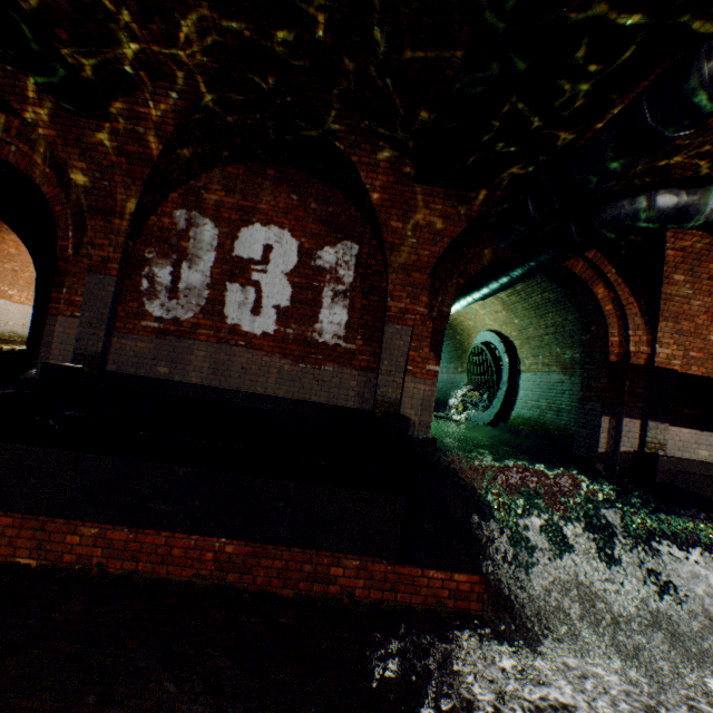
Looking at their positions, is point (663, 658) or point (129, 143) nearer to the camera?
point (663, 658)

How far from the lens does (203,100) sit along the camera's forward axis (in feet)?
15.9

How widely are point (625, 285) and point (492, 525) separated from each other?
543cm

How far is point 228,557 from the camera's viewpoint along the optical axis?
3891 mm

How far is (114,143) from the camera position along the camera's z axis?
5.34m

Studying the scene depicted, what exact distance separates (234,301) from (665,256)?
737 cm

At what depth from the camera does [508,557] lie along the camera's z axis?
13.2 feet

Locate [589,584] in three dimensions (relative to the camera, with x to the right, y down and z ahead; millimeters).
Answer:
(2864, 2796, 4375)

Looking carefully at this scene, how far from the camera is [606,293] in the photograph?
6773 mm

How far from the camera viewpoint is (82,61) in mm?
4289

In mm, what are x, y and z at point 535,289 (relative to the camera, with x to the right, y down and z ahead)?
(4655, -1755, 9281)

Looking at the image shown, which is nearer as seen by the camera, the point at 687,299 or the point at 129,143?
the point at 129,143

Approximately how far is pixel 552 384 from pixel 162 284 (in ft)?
30.6

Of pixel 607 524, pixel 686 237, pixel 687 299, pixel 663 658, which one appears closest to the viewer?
pixel 663 658

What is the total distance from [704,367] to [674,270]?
2.20 metres

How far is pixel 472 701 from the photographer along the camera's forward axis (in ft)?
13.2

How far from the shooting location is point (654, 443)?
21.3ft

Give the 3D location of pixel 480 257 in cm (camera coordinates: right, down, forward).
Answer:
(231, -183, 662)

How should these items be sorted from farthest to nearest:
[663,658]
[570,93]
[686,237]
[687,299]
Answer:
[687,299], [686,237], [663,658], [570,93]

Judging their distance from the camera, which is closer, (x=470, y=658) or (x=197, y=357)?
(x=470, y=658)

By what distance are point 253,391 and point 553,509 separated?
201 inches

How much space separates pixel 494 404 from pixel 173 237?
33.7 ft

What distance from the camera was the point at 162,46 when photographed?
13.6 ft
